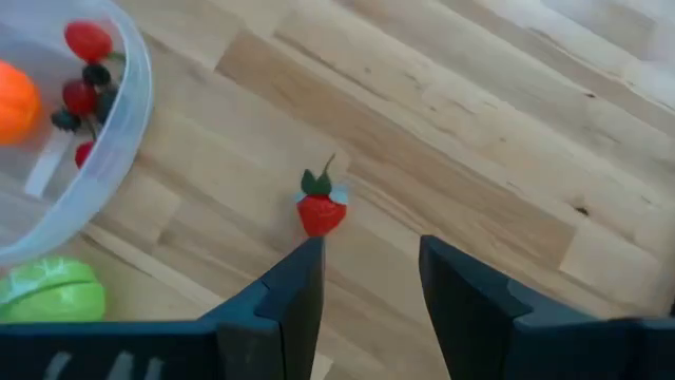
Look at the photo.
**Which way, up or down in the wrist camera picture, should the jaws move so they point straight at the orange fruit?**
Up

**Can you confirm the red berry @ (88, 38) lies to the right of the end effector? Return a boolean.**
False

**what's the forward distance to the small strawberry @ (322, 200) from the fingertips along the approach axis**
Approximately 10.1 centimetres

**does the gripper's pointing line pass within 1.4 centimetres of the small strawberry @ (322, 200)
Return a boolean.**
False

